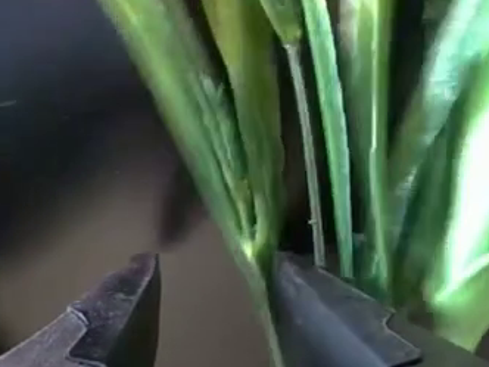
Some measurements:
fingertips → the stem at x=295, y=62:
50 millimeters
